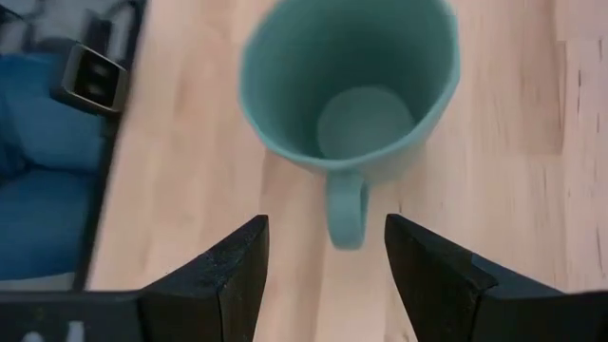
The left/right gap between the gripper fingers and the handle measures 7 millimeters right.
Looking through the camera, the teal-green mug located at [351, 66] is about 185 millimeters away.
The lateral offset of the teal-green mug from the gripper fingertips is 19 millimeters right.
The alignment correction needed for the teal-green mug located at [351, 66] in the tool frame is 19 millimeters right and 51 millimeters up.
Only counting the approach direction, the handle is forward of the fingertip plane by 17 millimeters.
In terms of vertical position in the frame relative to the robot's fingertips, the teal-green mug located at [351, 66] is further up.
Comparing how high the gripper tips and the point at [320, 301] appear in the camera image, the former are higher.
